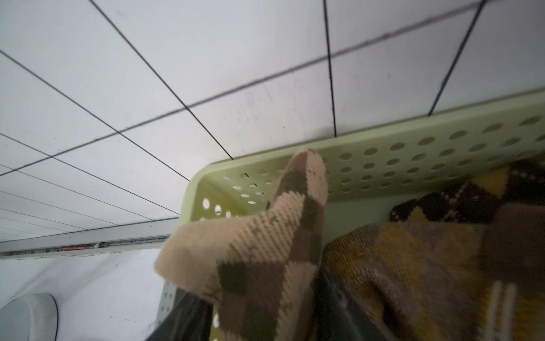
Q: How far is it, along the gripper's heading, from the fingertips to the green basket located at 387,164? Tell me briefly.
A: Roughly 6.1 centimetres ahead of the tips.
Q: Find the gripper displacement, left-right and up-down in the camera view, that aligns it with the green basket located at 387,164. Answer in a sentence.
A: Move 8.6 centimetres to the right and 3.1 centimetres up to align with the green basket located at 387,164.
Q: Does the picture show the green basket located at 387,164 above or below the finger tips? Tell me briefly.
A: In the picture, the green basket located at 387,164 is above the finger tips.
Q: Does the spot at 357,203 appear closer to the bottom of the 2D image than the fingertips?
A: No.
